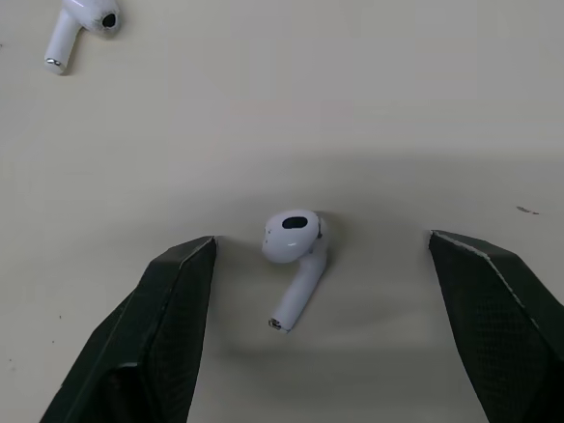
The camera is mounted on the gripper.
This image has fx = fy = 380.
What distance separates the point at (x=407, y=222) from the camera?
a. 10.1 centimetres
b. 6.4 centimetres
a
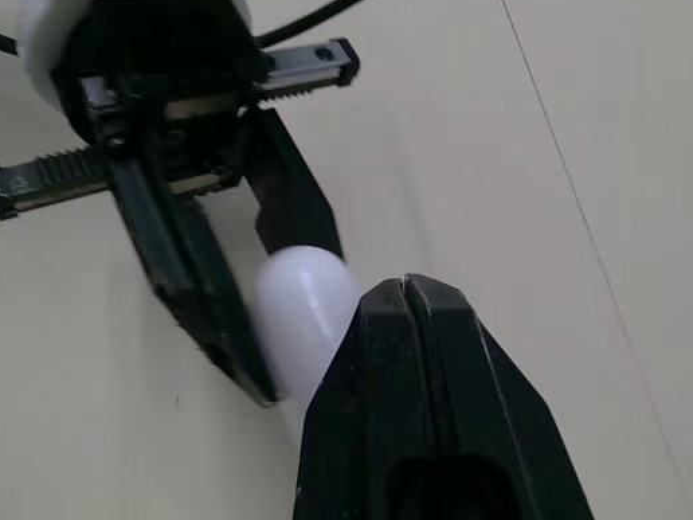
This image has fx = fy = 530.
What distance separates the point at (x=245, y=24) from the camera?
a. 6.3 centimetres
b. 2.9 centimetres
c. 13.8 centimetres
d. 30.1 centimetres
c
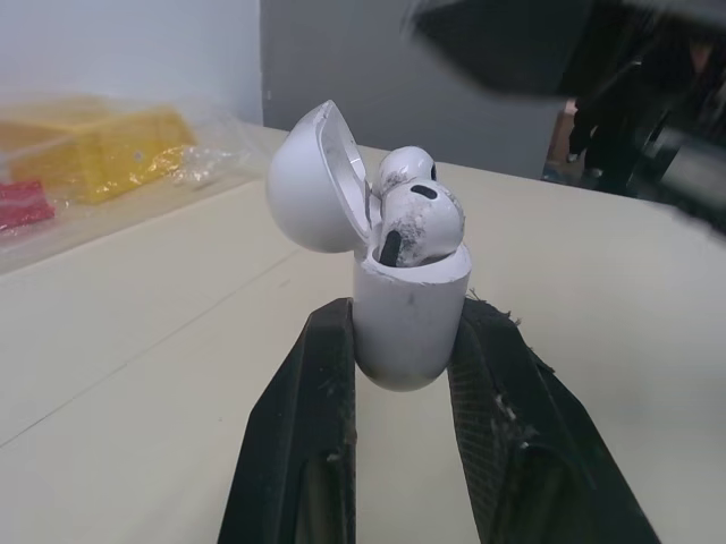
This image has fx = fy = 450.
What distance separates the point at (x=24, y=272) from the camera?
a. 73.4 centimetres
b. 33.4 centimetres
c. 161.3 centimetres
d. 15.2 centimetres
b
